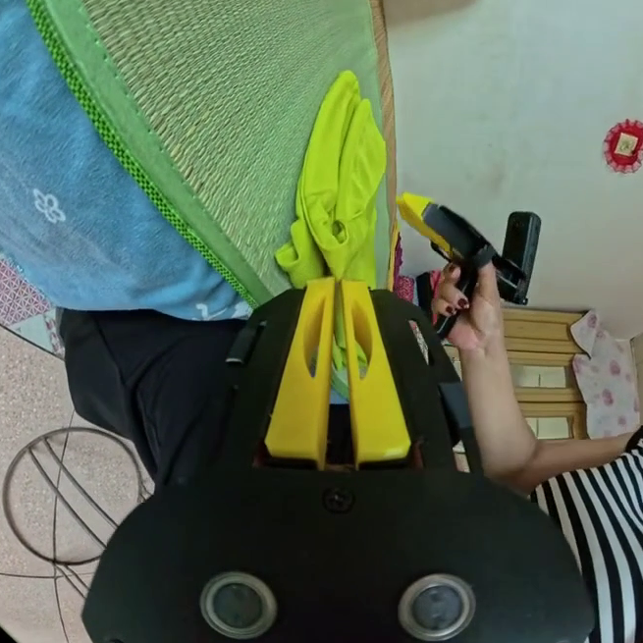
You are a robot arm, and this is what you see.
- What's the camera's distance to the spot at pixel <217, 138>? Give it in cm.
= 13.4
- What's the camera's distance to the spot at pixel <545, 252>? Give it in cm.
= 139.3
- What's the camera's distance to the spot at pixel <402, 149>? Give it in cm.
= 108.5
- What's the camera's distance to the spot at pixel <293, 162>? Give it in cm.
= 23.7
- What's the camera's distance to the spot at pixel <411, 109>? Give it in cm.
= 88.7
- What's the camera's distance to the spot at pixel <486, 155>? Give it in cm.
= 97.1
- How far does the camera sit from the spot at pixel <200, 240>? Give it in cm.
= 14.0
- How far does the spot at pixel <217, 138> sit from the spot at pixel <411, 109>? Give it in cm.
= 116.2
